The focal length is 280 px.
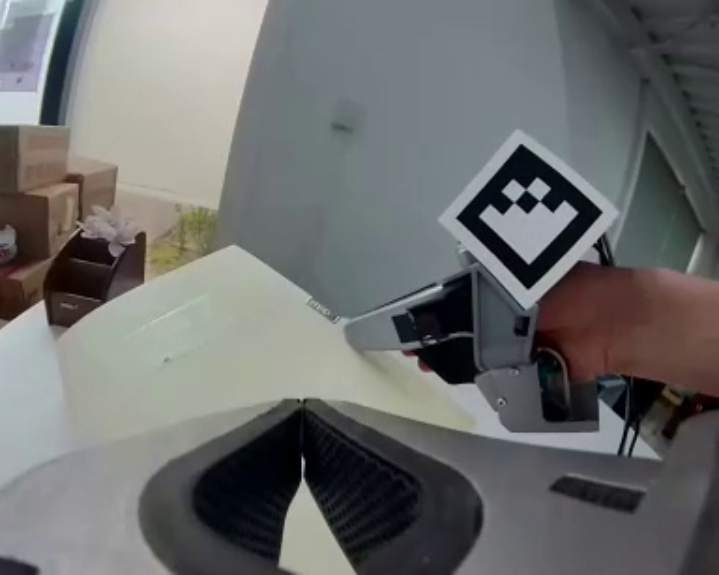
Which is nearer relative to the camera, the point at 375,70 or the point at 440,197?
the point at 375,70

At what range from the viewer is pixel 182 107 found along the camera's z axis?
0.94 m

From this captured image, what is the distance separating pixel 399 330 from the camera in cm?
19.4

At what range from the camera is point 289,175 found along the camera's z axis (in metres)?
0.91

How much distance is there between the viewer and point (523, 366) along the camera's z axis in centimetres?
14.1

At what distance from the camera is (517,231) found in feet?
0.38

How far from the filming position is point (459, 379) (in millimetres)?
224

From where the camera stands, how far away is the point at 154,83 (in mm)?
847

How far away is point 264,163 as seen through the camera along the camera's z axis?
2.846 feet

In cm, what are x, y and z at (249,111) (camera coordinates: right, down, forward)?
(-34.2, -58.4, 77.7)

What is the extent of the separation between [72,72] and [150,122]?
49.7cm

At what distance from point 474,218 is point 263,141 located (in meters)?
0.92

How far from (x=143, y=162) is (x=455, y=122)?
1.39 m

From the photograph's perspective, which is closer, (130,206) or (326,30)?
(326,30)

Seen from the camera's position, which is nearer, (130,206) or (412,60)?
(412,60)

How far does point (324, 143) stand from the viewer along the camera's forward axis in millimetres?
904

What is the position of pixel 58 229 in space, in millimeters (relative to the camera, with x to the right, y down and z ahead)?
(-800, -144, 488)

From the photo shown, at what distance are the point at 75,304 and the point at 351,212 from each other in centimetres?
90.9

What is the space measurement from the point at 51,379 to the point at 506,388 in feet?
1.44

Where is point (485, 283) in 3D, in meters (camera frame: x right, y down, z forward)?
(0.059, -0.001, 0.131)

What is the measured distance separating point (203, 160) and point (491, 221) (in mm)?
1334
